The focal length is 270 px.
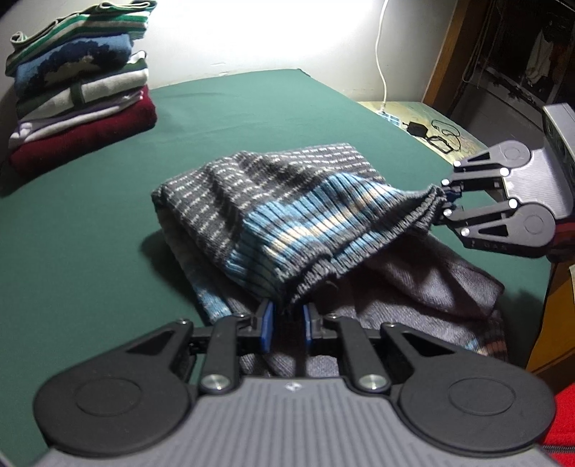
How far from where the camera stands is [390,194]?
0.680 ft

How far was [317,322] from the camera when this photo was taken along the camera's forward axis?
0.112 meters

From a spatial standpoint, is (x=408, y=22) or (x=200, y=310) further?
(x=408, y=22)

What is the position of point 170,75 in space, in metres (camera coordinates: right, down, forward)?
(-0.295, -0.382, 0.491)

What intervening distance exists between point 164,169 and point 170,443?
317 mm

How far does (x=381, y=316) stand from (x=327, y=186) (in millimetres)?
112

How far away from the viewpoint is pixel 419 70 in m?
1.024

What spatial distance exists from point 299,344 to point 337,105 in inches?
19.86

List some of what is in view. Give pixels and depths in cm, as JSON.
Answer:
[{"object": "green bench", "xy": [90, 216], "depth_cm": 22.7}, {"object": "sweater", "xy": [288, 216], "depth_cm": 18.2}]

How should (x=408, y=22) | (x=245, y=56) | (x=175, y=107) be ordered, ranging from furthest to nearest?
(x=408, y=22) → (x=245, y=56) → (x=175, y=107)

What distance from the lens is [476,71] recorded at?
3.893ft

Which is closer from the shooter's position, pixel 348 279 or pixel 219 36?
pixel 348 279

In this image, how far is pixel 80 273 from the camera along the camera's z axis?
0.184 metres

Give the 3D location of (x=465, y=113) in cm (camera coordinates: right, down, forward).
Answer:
(156.0, -116.5, 192.4)

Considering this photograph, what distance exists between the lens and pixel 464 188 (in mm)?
226

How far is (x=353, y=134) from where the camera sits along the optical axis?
42.8cm

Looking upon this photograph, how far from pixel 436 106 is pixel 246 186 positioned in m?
1.522

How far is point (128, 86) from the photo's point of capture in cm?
29.0
